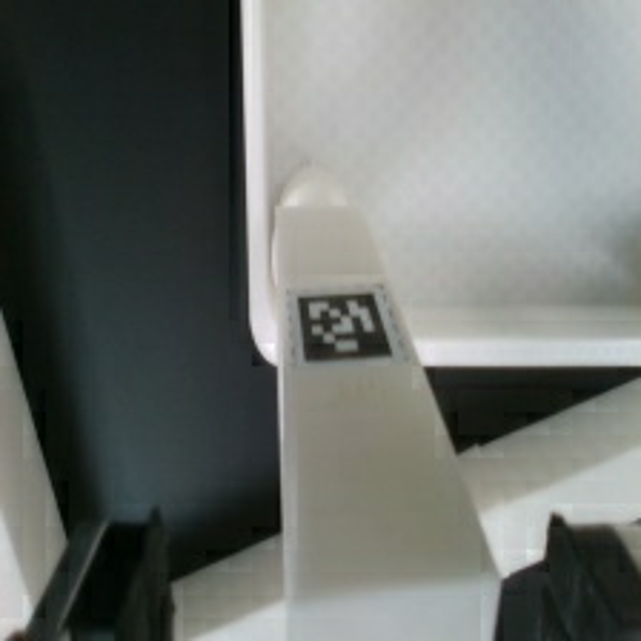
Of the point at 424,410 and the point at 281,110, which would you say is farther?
the point at 281,110

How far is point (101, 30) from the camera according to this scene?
7.32 inches

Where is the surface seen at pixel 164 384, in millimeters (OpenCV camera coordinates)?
(-76, 19, 215)

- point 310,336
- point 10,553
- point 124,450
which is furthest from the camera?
point 124,450

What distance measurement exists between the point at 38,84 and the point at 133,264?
5.5 centimetres

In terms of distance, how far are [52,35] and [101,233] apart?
48 mm

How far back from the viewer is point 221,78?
0.626 ft

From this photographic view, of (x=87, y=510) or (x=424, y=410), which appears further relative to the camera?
(x=87, y=510)

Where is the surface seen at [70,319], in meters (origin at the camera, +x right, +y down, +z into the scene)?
(-0.117, 0.001, 0.208)

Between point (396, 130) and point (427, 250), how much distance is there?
3.4 centimetres

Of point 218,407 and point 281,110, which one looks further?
point 218,407

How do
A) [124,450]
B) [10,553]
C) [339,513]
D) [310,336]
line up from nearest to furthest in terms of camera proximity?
[339,513] → [310,336] → [10,553] → [124,450]

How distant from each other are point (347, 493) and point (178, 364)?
0.154m

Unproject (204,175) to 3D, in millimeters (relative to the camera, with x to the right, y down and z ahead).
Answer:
(-53, -34, 198)

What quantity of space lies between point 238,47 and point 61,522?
156 mm

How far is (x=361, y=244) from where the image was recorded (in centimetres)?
14.1

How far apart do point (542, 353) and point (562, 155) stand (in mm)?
52

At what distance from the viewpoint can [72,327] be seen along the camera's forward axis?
0.683 ft

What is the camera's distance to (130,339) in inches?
8.29

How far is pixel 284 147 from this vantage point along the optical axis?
0.638 ft

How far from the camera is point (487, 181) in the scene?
200 millimetres

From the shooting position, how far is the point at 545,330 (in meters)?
0.192

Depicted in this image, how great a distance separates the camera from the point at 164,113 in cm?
19.3
